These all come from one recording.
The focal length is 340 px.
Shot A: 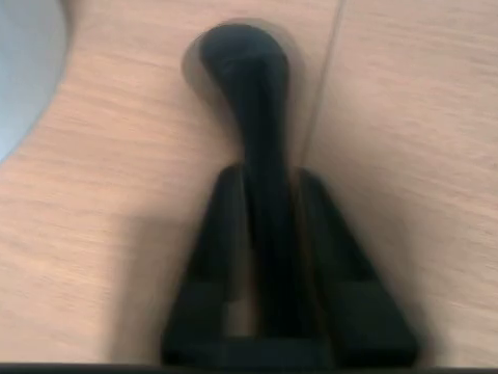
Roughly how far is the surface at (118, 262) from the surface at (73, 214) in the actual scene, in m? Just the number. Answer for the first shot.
0.030

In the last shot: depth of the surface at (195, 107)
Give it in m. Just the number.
0.157

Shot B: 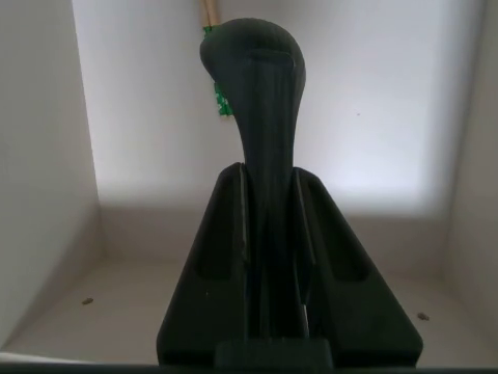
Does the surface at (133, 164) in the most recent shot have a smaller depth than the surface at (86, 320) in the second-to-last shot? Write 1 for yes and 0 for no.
0

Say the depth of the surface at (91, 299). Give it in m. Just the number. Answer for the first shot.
0.142

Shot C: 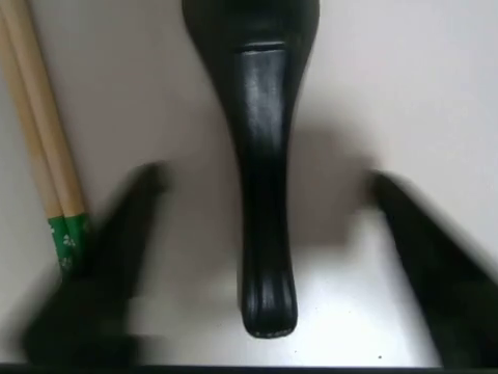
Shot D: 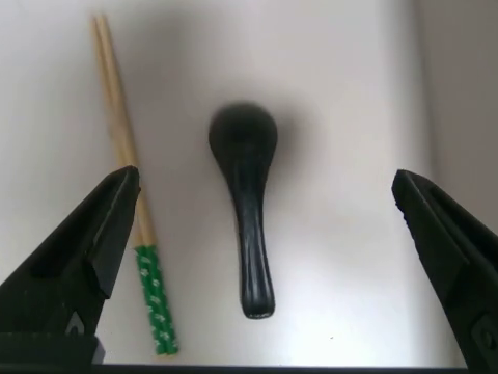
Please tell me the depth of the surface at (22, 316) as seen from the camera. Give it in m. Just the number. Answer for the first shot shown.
0.139

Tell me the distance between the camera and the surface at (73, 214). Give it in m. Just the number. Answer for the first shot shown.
0.150

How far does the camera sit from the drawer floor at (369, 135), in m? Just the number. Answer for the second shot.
0.302

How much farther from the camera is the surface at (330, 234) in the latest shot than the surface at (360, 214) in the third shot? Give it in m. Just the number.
0.107

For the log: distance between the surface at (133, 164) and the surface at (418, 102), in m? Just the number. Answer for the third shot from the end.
0.262

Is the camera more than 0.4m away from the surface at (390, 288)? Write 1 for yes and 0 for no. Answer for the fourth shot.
0

